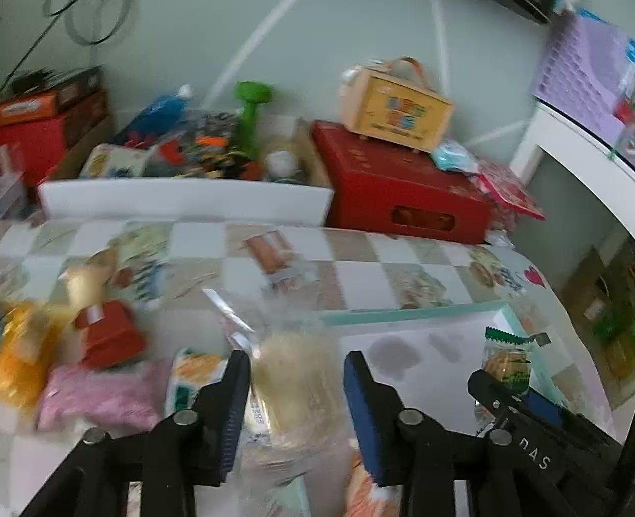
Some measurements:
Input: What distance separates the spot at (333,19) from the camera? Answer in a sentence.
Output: The depth of the spot at (333,19) is 48.4 cm.
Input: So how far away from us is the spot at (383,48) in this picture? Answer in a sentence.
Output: The depth at the spot at (383,48) is 53.7 cm.
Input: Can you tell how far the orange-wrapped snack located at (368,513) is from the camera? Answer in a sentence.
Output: The camera sees the orange-wrapped snack located at (368,513) at a depth of 13.7 cm.
